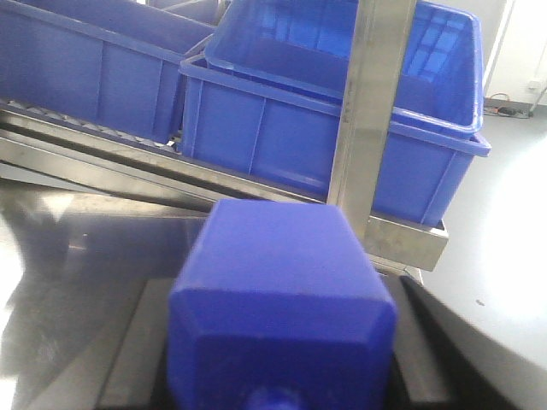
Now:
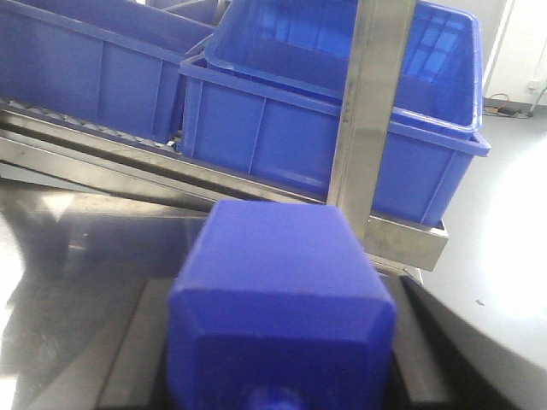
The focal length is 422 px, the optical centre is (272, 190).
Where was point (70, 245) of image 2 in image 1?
[70, 245]
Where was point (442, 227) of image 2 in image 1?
[442, 227]
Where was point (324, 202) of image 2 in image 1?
[324, 202]
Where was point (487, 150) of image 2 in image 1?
[488, 150]
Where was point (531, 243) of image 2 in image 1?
[531, 244]
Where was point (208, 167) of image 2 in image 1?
[208, 167]
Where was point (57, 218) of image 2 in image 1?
[57, 218]
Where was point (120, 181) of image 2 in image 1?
[120, 181]
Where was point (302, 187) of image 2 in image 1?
[303, 187]
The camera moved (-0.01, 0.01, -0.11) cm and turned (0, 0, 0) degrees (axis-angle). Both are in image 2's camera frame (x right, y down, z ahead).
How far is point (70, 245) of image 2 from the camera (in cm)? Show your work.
Match in image 1: (70, 245)
Lens distortion: small
Corrected for the turn = (70, 245) rotated by (0, 0, 0) degrees = (70, 245)
Shift in x = 70 - 70 = 0 px, too small to triangulate
Depth by eye ~ 54.2 cm
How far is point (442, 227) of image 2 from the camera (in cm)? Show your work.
Match in image 1: (442, 227)
Lens distortion: small
Corrected for the turn = (442, 227) rotated by (0, 0, 0) degrees = (442, 227)
Shift in x = 442 - 442 = 0 px, too small to triangulate
Depth by eye ~ 66.4 cm
